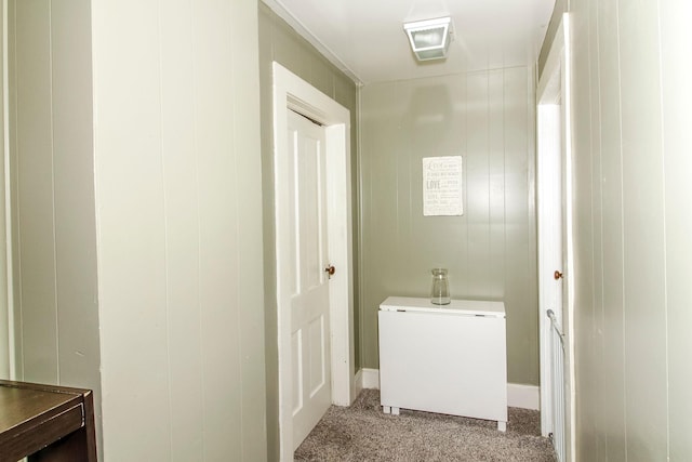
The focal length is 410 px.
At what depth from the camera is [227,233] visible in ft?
4.72

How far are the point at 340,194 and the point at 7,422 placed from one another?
2211mm

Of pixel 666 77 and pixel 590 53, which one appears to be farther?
pixel 590 53

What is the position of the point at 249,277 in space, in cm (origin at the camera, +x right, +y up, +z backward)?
(-37, -18, -156)

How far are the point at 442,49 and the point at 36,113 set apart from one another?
6.21 ft

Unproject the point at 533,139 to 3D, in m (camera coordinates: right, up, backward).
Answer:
(1.24, 0.61, -2.73)

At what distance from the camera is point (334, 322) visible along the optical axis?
113 inches

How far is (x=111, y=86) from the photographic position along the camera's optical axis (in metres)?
1.00

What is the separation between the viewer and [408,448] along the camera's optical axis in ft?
7.69

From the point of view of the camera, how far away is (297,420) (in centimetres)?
238

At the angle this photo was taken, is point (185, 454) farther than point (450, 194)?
No

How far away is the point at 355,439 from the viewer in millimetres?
2449

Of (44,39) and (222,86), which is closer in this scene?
(44,39)

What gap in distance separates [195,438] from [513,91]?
2.70m

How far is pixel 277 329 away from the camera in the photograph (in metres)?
2.03

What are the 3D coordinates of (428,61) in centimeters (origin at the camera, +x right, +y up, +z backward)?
(54, 110, -268)

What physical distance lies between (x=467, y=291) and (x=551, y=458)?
1079 mm

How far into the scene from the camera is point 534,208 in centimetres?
273

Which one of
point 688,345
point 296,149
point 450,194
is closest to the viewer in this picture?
point 688,345

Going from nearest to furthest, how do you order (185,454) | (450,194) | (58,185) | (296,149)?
(58,185), (185,454), (296,149), (450,194)

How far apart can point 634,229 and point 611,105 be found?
351 mm

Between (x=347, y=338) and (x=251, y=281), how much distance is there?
1482mm

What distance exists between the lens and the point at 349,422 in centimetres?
266
